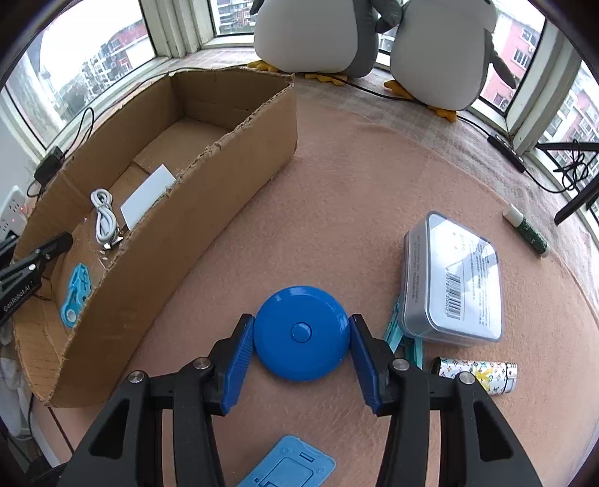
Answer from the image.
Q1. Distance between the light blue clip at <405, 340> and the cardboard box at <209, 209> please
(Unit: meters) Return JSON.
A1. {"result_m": 0.132}

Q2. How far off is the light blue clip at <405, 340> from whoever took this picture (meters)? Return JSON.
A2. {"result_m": 0.118}

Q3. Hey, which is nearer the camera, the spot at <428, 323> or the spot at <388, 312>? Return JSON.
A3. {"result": "spot at <428, 323>"}

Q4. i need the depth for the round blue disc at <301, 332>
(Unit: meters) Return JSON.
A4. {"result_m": 0.108}

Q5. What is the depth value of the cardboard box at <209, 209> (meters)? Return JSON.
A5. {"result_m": 0.116}

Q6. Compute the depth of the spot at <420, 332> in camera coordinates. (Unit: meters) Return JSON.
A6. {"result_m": 0.100}

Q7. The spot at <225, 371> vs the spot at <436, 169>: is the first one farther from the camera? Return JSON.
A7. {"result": false}

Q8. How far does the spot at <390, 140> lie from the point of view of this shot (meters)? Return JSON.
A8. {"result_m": 0.184}

